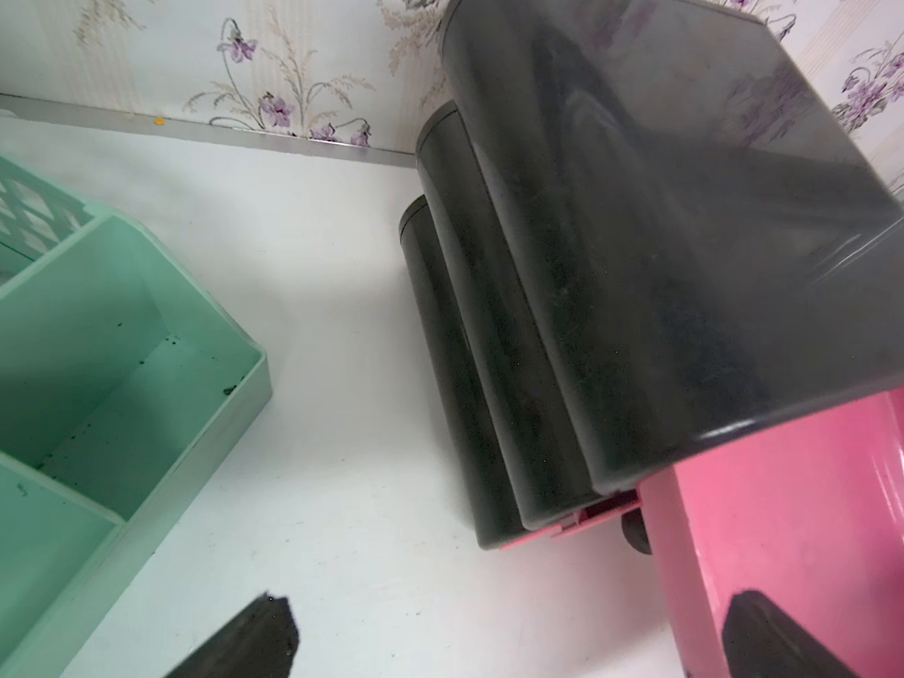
> How far is the fingertip position from the mint-green file organizer at (6, 412) (cm)? Digits only.
21
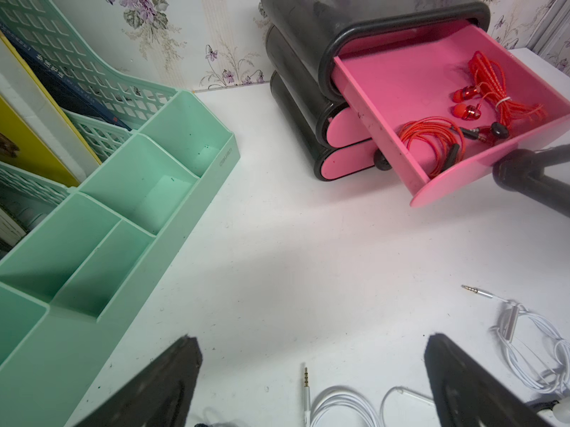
> How far is the fingertip position from the white jack plug at (305, 380) (cm)? Digits only.
16
